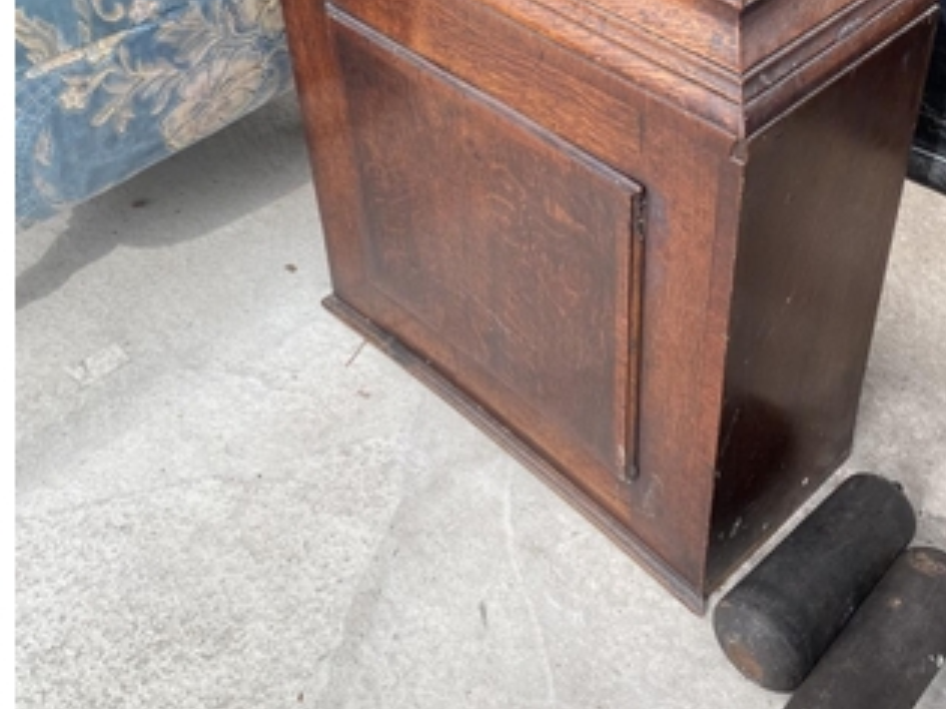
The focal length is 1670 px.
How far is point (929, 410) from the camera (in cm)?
142.5
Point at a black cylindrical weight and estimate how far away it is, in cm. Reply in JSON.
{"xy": [872, 674], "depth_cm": 117.8}
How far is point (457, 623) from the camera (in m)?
1.279
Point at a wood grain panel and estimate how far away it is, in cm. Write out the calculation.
Location: (497, 253)
Edge pixels: (334, 7), (635, 470)
Size in pixels = √((635 − 334)² + (470 − 7)²) = 552 px
Real size ≈ 41.4 cm
Depth = focal length × real size ÷ size in pixels = 1670 × 41.4 ÷ 552 = 125.2 cm
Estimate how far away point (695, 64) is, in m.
1.033
